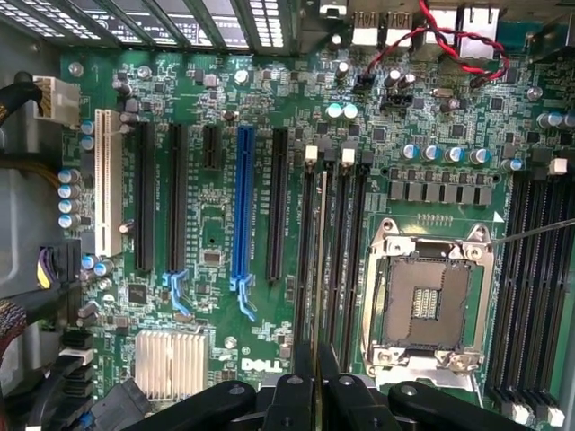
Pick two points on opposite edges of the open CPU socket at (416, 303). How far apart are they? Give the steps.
Physical span: about 7.7 cm
Endpoints: (366, 300), (488, 309)
Span in the image = sqrt((488 - 366)^2 + (309 - 300)^2) = 122 px
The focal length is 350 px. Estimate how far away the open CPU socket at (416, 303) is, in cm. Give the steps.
Depth = focal length * physical span / span in the image = 350 * 7.7 / 122 = 22.1 cm
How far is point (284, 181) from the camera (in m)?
0.21
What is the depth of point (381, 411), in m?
0.09
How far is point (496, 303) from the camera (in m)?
0.22
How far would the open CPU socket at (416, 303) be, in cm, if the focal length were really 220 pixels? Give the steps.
Depth = focal length * physical span / span in the image = 220 * 7.7 / 122 = 13.9 cm
